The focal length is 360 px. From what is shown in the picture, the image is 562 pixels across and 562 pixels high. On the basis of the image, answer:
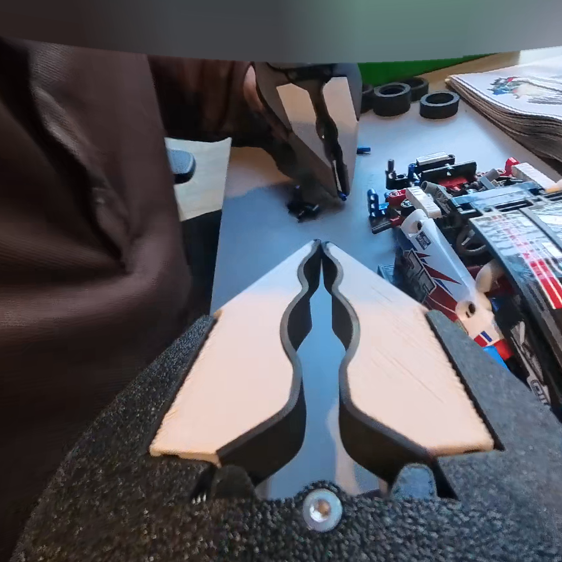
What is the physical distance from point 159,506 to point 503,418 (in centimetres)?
6.3

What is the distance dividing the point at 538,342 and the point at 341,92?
0.865 feet

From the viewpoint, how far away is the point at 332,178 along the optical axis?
295 millimetres

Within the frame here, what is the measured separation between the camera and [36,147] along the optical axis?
0.21m

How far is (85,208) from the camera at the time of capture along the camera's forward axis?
23.7 centimetres

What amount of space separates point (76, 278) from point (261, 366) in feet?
0.60

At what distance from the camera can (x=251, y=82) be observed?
0.36 m

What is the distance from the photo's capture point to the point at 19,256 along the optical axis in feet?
0.66

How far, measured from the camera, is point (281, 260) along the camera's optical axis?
278 millimetres

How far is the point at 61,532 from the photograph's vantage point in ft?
0.19

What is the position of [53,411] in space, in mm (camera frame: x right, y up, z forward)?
(-124, -72, 217)

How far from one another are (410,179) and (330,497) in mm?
259

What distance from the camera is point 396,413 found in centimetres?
6.8

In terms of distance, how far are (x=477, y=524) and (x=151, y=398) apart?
62 millimetres

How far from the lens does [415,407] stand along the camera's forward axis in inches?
2.70

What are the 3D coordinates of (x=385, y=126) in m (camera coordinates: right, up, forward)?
(0.121, 0.176, 0.392)

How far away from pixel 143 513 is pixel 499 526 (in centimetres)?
5.2

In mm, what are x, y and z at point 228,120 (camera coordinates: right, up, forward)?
(-55, 180, 410)
